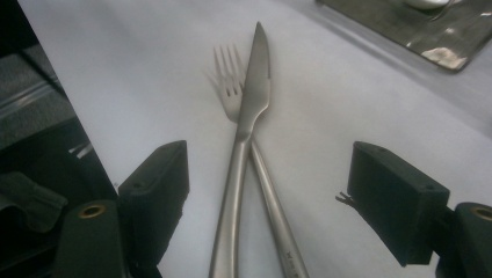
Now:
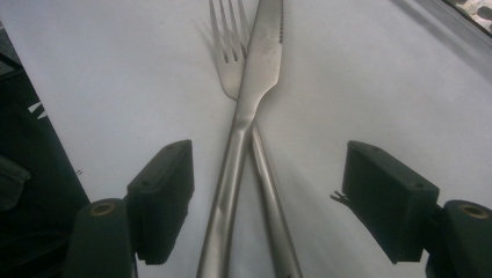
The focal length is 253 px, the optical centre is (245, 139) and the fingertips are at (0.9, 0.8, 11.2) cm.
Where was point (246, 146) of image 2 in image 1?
[247, 155]
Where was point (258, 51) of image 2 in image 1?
[252, 84]
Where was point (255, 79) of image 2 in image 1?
[252, 104]
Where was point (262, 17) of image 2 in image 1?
[254, 61]
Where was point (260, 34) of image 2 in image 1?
[253, 73]
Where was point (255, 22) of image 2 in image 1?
[249, 65]
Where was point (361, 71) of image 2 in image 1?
[335, 94]
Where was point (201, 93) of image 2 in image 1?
[209, 119]
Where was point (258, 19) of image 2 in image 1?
[251, 62]
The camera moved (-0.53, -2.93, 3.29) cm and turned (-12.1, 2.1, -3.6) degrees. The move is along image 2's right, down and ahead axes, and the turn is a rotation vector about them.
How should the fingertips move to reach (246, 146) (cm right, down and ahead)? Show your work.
In image 1: (247, 155)
Lens distortion: small
Without the rotation = (247, 155) rotated by (12.1, -2.1, 3.6) degrees = (238, 101)
Shift in y = 101 - 146 = -45 px
Pixels from centre = 101 - 139 = -38 px
Depth = (focal length * move down - pixels from centre * move ahead) / shift = (253 * (-2.93) - (-38) * 3.29) / (-45) = (-741.29 - (-125.02)) / (-45) = -616.27 / (-45) = 13.7 cm
Right of the camera = (x - centre x) * depth / focal length = (246 - 245) * 13.7 / 253 = 0.1 cm
Down from the camera = (y - centre y) * depth / focal length = (146 - 139) * 13.7 / 253 = 0.4 cm
Offset = (right, down, depth) - fingertips = (0.1, 0.4, 13.7) - (0.9, 0.8, 11.2) = (-0.8, -0.4, 2.5) cm
Between the fingers? no
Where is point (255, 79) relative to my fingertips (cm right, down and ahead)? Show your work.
In image 1: (252, 104)
Lens distortion: small
Without the rotation = (252, 104) rotated by (12.1, -2.1, 3.6) degrees = (247, 47)
Shift in y = 47 - 79 = -32 px
Pixels from centre = 47 - 139 = -92 px
Depth = (focal length * move down - pixels from centre * move ahead) / shift = (253 * (-2.93) - (-92) * 3.29) / (-32) = (-741.29 - (-302.68)) / (-32) = -438.61 / (-32) = 13.7 cm
Right of the camera = (x - centre x) * depth / focal length = (255 - 245) * 13.7 / 253 = 0.5 cm
Down from the camera = (y - centre y) * depth / focal length = (79 - 139) * 13.7 / 253 = -3.2 cm
Offset = (right, down, depth) - fingertips = (0.5, -3.2, 13.7) - (0.9, 0.8, 11.2) = (-0.4, -4.0, 2.5) cm
Between the fingers? no
